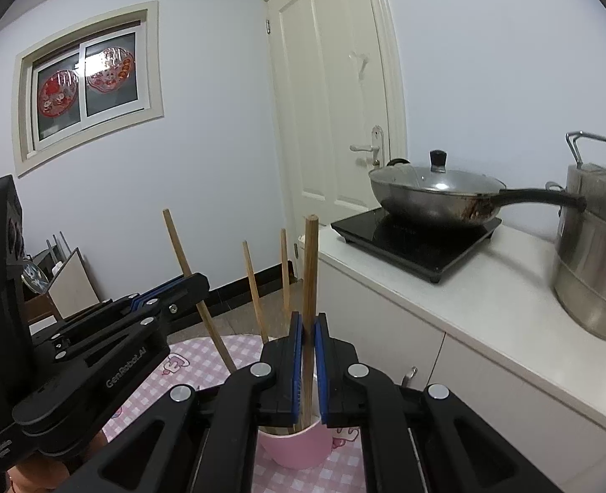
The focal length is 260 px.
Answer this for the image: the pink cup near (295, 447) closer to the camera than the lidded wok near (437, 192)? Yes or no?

yes

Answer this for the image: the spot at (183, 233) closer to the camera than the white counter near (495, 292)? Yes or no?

no

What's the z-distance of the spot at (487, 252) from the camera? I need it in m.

0.457

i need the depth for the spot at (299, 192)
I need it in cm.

154.0

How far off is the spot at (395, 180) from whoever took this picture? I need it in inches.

19.2

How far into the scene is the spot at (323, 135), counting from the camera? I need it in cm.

116.6

